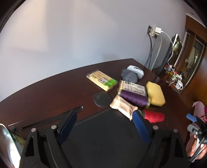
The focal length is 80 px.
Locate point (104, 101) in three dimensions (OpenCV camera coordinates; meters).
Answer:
(0.004, 0.041, 0.255)

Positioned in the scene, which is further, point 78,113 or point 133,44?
point 133,44

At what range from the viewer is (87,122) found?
0.654 feet

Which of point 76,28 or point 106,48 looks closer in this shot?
point 76,28

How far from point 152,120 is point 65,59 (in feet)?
1.310

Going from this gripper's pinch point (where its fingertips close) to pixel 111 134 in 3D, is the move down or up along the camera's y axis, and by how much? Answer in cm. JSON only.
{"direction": "down", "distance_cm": 8.3}

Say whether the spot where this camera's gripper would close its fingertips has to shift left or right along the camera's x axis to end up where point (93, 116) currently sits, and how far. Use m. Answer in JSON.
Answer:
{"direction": "left", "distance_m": 0.027}

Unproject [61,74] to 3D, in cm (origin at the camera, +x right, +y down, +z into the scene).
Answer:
(-19.2, -6.4, 33.0)

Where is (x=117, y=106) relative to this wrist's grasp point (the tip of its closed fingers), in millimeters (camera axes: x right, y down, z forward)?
(41, 15, 93)

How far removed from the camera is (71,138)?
0.161m

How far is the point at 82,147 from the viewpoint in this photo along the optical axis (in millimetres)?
149

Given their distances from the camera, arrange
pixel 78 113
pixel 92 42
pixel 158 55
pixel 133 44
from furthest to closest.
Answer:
1. pixel 158 55
2. pixel 133 44
3. pixel 92 42
4. pixel 78 113

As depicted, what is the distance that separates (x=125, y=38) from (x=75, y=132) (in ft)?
1.676

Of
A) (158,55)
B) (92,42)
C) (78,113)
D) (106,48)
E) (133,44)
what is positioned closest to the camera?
(78,113)

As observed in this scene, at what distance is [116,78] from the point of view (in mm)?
346

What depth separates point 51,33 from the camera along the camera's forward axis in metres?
0.197

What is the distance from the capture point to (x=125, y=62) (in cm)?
48.1

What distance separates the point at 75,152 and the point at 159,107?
0.323 m

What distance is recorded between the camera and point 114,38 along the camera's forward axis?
367 mm

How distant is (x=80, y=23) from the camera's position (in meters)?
0.228

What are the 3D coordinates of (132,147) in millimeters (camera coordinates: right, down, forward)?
(75, 153, 156)

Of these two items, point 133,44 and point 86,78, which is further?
point 133,44

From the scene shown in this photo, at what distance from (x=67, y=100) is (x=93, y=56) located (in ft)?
0.838

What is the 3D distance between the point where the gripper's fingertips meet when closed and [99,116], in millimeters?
98

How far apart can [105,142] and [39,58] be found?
1.230 ft

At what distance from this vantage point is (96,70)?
1.117 ft

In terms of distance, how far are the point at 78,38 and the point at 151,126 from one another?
1.188 ft
